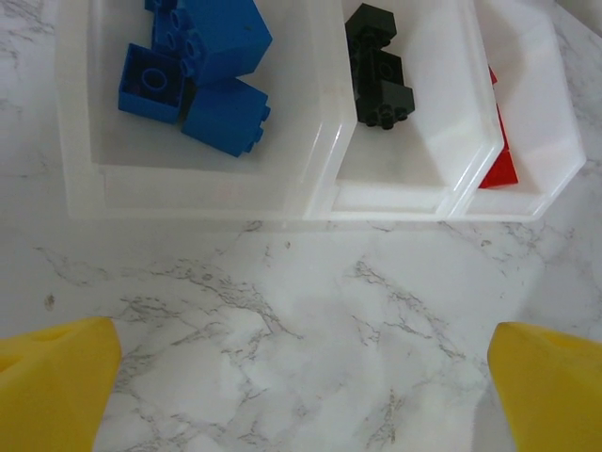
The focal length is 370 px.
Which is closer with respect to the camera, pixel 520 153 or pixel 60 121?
pixel 60 121

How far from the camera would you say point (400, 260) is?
0.942ft

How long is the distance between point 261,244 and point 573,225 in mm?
379

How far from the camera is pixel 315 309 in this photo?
24.5 centimetres

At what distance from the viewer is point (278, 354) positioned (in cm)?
22.7

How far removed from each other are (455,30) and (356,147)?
104mm

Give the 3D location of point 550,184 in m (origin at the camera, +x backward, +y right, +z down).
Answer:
(-0.311, 0.214, -0.034)

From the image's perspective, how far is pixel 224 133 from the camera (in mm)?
215

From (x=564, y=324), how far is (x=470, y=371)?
0.485 feet

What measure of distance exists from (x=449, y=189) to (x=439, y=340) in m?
0.120

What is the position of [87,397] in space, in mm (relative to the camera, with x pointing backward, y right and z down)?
(-83, -49, 40)

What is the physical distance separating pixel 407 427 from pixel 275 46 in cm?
27.1

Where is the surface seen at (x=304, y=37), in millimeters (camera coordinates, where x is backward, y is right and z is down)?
(-194, 2, -99)

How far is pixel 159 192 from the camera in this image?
177 mm

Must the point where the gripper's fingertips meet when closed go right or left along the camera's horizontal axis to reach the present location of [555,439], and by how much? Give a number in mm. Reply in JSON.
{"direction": "right", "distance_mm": 49}

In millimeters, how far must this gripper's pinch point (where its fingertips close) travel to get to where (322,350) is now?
156

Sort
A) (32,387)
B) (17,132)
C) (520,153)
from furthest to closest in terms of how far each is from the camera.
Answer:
(520,153), (17,132), (32,387)

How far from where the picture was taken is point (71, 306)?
18.3cm

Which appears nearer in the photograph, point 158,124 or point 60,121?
point 60,121

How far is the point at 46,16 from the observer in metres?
0.206

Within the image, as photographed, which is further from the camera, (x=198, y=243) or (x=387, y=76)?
(x=387, y=76)

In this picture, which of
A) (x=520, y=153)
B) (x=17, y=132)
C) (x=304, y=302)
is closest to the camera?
(x=17, y=132)

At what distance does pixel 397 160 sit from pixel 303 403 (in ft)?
0.640

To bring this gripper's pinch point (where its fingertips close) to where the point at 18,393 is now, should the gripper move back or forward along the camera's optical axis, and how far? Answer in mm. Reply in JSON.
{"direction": "back", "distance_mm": 31}

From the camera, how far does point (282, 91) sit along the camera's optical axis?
0.705 ft

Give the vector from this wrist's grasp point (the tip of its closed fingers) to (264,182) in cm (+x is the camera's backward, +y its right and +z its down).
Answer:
(-10.1, -2.0, -5.2)

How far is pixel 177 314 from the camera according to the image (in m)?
0.205
